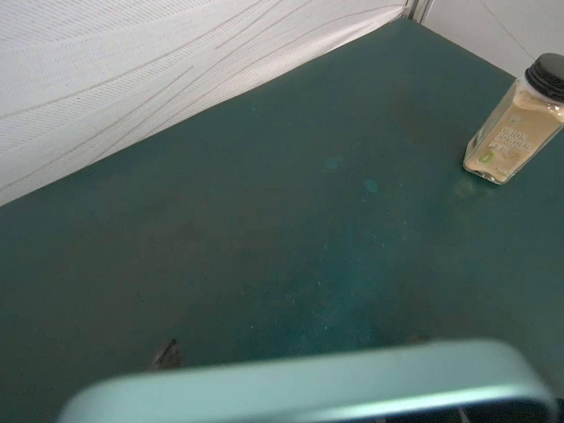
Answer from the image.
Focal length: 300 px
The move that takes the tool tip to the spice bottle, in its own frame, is 19.5 cm right, 3.3 cm up and 17.3 cm forward.
